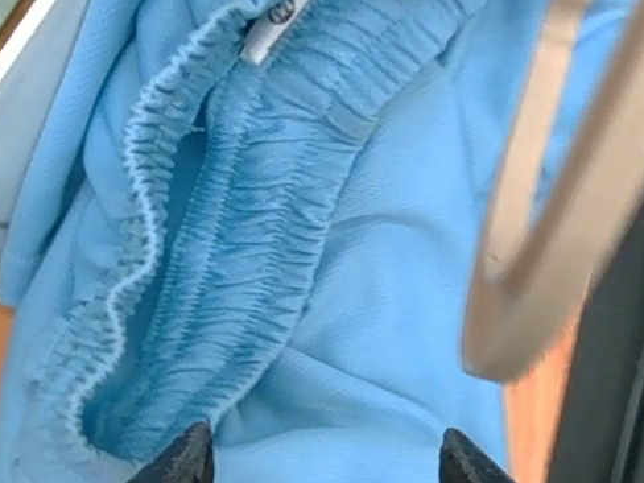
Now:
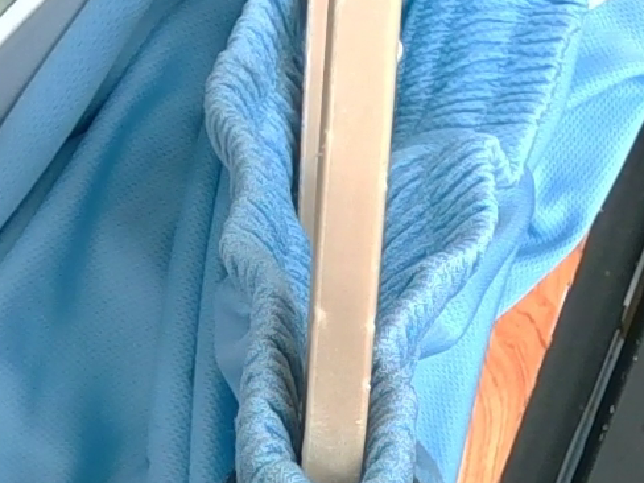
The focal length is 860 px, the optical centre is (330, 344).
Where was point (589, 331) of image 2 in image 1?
[632, 285]
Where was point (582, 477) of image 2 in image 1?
[642, 428]
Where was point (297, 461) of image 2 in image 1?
moved
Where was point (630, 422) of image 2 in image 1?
out of view
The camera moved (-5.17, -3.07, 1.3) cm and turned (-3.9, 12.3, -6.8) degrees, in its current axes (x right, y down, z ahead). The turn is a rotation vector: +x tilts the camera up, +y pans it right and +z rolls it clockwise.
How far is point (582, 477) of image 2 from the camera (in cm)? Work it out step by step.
In image 1: (642, 428)
Lens distortion: small
Corrected for the turn = (642, 428) rotated by (3.9, -12.3, 6.8) degrees = (437, 390)
Disparity in x = 437 − 582 = -145 px
Pixels from centre = 437 − 330 = 107 px
Depth = (focal length × move right − pixels from centre × move ahead) ÷ disparity = (860 × (-5.17) − 107 × 1.3) ÷ (-145) = (-4446.2 − 139.1) ÷ (-145) = -4585.3 ÷ (-145) = 31.6 cm
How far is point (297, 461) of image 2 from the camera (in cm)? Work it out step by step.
In image 1: it moved, so can't triangulate
Depth by eye ≈ 10.2 cm
